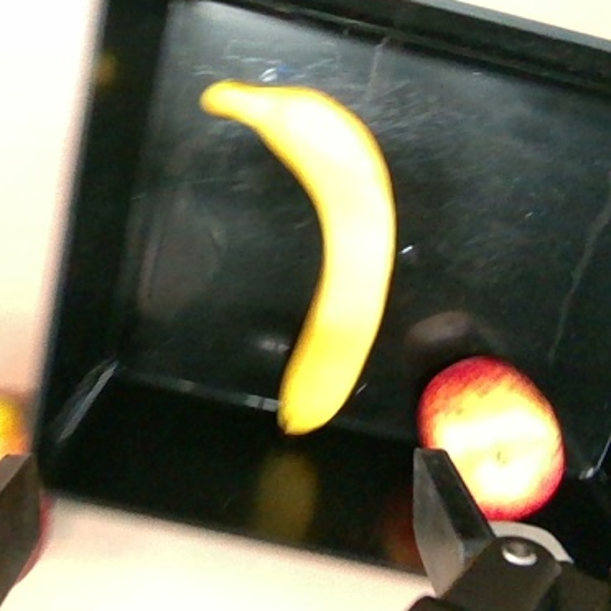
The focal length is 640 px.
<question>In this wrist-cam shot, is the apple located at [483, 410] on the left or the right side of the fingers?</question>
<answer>right</answer>
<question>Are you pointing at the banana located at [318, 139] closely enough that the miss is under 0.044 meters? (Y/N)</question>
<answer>N</answer>
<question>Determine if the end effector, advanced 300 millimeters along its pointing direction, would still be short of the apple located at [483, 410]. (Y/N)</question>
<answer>N</answer>
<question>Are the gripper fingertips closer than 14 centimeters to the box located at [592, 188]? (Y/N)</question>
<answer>N</answer>
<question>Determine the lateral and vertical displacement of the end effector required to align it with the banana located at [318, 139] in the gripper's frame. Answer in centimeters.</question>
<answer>right by 3.3 centimeters, up by 9.0 centimeters</answer>
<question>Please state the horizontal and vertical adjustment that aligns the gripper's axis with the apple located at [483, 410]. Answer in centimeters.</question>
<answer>right by 11.5 centimeters, down by 4.3 centimeters</answer>
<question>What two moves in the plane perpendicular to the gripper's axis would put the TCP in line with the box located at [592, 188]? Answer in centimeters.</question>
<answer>right by 18.0 centimeters, up by 6.6 centimeters</answer>
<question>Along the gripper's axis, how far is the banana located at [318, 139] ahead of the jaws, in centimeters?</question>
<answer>15.0 centimeters</answer>
